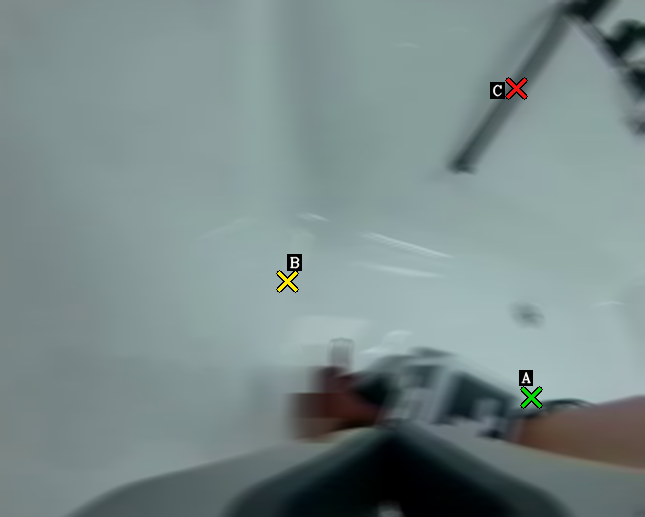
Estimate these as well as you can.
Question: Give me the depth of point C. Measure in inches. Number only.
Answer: 12.2

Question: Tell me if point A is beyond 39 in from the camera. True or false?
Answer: false

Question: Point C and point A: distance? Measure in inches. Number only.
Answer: 20.6

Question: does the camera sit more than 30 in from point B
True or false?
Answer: false

